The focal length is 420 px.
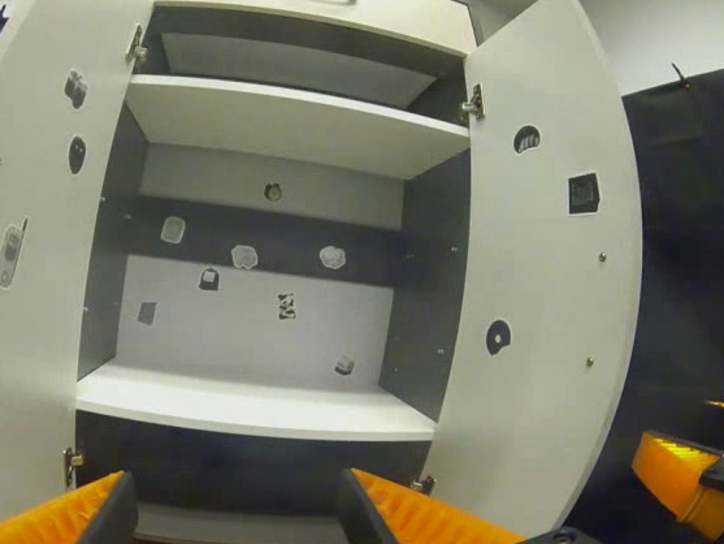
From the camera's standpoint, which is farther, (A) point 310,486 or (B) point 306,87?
(B) point 306,87

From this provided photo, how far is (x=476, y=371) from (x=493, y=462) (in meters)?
0.123

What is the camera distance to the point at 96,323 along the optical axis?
0.490m

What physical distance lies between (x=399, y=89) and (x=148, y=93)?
45.0cm

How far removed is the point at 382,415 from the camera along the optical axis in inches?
21.80

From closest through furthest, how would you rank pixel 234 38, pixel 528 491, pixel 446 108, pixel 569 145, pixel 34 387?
pixel 34 387 → pixel 528 491 → pixel 569 145 → pixel 234 38 → pixel 446 108

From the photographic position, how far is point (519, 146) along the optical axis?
443 millimetres

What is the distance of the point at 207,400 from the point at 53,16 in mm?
511

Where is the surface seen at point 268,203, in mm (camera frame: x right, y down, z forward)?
(-164, -140, 724)

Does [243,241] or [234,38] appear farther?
[243,241]

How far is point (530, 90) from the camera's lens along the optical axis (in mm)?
416

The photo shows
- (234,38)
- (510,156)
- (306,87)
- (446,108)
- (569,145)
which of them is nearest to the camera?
(569,145)

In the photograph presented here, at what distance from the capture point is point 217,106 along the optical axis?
19.78 inches

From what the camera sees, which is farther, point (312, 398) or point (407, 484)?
point (312, 398)

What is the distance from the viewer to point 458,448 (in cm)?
44.8

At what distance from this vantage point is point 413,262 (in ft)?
2.376

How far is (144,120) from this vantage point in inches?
21.66

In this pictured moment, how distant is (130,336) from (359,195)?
513 millimetres

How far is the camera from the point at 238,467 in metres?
0.614

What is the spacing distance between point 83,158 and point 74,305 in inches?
6.90

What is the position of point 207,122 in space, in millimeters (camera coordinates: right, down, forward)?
(-225, -264, 569)

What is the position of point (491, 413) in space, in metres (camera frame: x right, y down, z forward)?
(0.149, 0.167, 0.414)

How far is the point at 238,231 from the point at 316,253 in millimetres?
147
